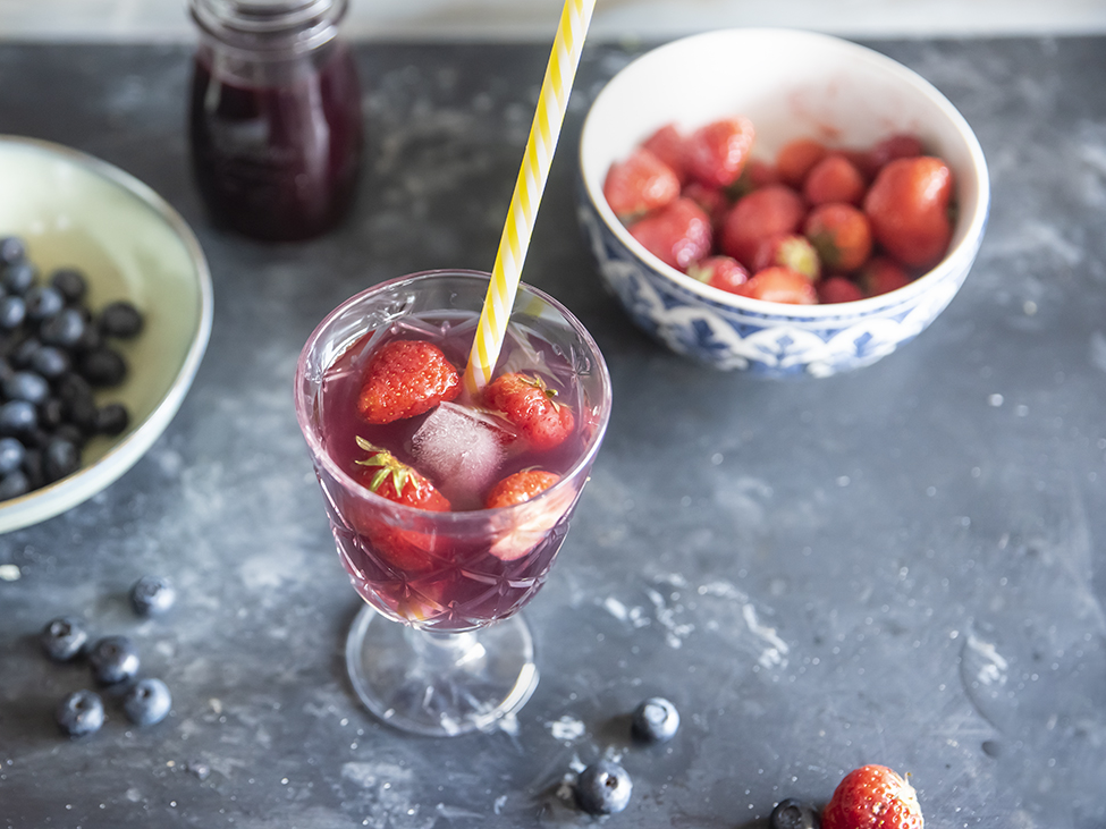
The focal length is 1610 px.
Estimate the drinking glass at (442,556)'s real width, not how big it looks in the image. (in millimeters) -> Around 68 mm.
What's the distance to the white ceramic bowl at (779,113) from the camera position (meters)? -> Around 0.577 m.
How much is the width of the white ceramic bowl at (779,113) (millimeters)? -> Around 137 mm.
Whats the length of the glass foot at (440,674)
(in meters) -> Around 0.057 m.
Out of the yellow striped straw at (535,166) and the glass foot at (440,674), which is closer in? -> The yellow striped straw.
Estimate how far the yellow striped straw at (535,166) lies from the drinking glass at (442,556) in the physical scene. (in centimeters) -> Around 10.3 cm.
